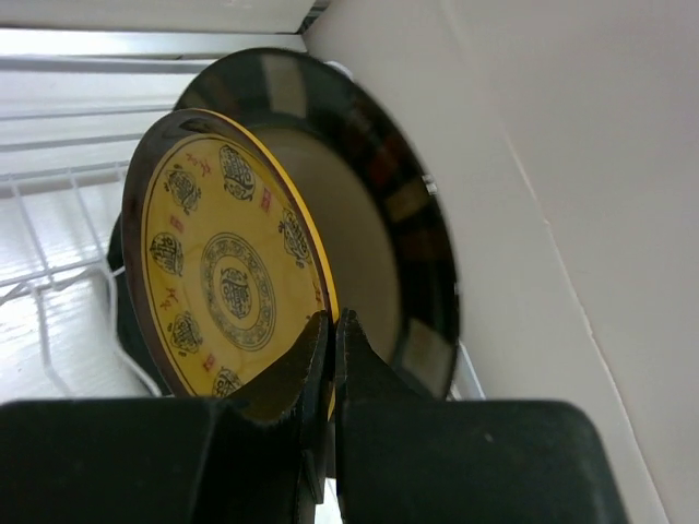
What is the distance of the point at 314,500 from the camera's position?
76mm

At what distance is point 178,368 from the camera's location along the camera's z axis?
22.3 centimetres

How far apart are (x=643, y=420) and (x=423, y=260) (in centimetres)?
35.5

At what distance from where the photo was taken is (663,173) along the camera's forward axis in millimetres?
316

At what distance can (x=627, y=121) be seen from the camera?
0.321 metres

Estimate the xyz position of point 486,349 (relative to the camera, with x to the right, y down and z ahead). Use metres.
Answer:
(0.151, 0.095, 0.483)

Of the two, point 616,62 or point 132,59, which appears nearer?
point 616,62

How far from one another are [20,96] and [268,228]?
263 millimetres

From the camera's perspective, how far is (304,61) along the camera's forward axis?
185mm

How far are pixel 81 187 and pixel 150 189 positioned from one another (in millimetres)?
146

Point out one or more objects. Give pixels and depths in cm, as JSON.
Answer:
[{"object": "side wall", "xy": [546, 163], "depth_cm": 37.4}, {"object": "yellow-patterned plate", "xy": [220, 273], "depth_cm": 20.1}, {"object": "glossy black-rimmed plate", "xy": [403, 219], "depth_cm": 17.6}]

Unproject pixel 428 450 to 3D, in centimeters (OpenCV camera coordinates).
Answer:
(0.6, 1.3, 3.1)

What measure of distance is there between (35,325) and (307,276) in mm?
218

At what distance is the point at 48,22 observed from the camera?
1.055 feet

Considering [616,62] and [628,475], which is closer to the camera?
[616,62]

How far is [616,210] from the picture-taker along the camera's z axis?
34.8 centimetres

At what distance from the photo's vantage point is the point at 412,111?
1.470 ft
